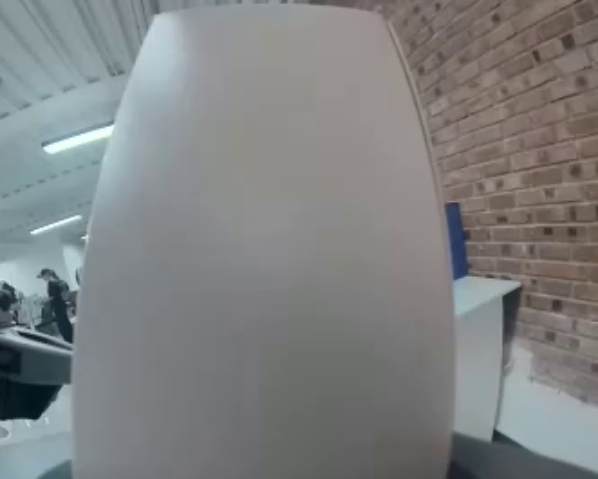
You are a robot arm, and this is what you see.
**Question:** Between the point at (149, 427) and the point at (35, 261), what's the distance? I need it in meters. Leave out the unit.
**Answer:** 5.68

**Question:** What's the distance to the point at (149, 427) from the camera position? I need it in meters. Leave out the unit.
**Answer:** 0.04

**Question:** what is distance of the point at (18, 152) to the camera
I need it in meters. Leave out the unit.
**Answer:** 2.28

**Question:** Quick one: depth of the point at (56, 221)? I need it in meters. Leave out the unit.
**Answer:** 3.60

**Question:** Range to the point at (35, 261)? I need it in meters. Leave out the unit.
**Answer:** 3.46

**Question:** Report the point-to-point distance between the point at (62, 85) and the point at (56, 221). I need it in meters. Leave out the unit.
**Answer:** 2.90

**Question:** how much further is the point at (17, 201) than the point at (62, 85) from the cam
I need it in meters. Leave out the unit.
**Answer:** 1.39

